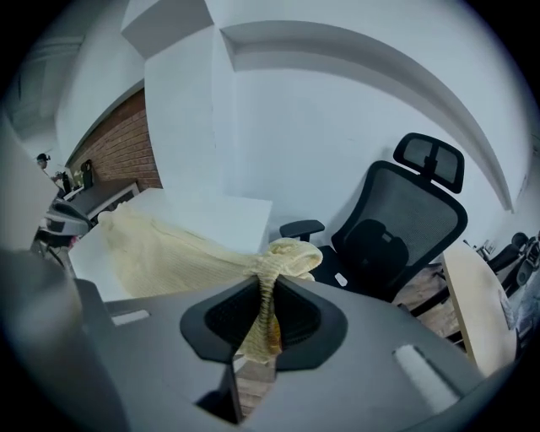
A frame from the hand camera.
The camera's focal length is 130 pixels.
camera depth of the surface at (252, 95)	45.8 cm.
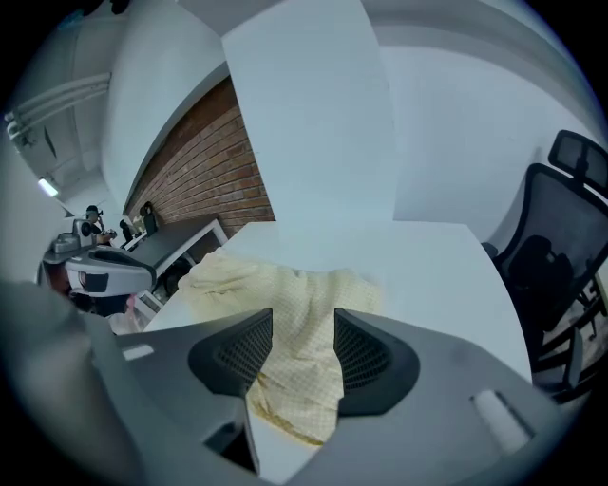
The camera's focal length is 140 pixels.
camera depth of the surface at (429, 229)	31.9 cm.
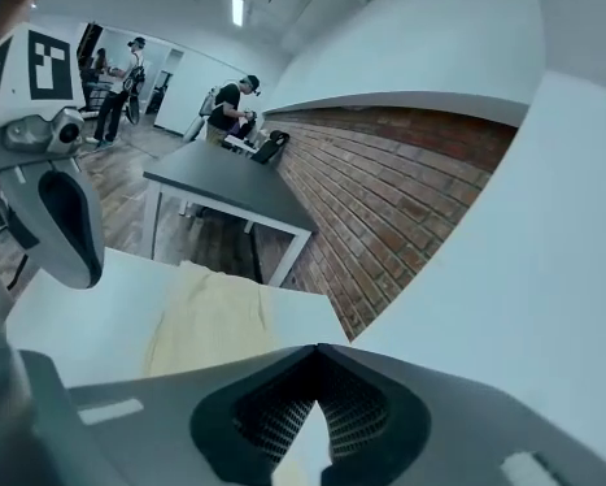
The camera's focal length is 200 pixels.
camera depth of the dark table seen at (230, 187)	90.6 cm.
